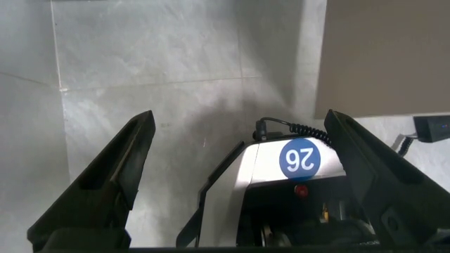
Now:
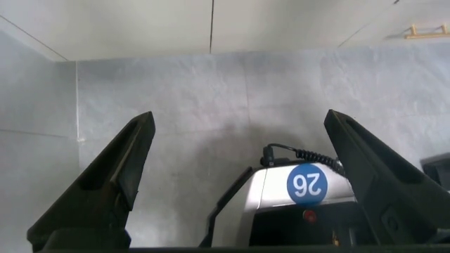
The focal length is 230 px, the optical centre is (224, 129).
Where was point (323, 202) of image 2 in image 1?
[315, 176]
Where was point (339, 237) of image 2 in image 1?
[329, 209]
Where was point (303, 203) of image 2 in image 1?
[295, 178]
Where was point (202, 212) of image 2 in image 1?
[194, 187]
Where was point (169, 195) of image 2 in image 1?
[161, 170]
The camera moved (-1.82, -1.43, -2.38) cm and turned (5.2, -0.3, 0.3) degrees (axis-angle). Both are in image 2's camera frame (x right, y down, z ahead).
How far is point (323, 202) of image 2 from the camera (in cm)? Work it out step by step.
In image 1: (315, 176)
Lens distortion: small
With the camera's turn undone = (315, 176) rotated by (-5.2, 0.3, -0.3) degrees = (319, 198)
Disparity in x = 319 - 323 = -4 px, too small to triangulate
Estimated depth: about 53.9 cm
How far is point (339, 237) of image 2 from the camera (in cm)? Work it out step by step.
In image 1: (329, 209)
Lens distortion: small
With the camera's turn undone = (329, 209) rotated by (-5.2, 0.3, -0.3) degrees = (335, 233)
Disparity in x = 335 - 339 = -4 px, too small to triangulate
Estimated depth: about 51.6 cm
